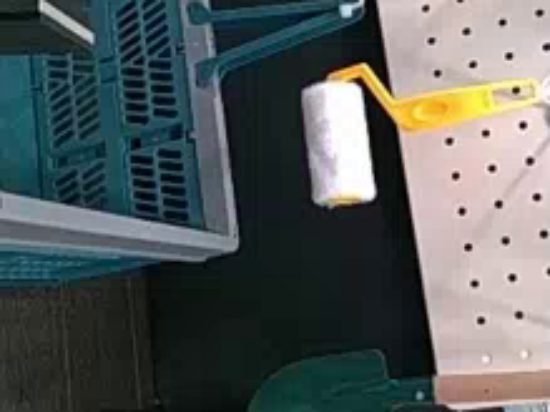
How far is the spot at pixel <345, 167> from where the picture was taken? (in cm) 36.2
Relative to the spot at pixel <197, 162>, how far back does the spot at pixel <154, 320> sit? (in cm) 13.2
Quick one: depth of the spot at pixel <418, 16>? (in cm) 45.4
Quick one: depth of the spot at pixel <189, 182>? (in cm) 38.8
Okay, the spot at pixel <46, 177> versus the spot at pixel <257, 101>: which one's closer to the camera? spot at pixel <46, 177>
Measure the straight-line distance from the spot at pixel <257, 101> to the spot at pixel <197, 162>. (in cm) 14.8
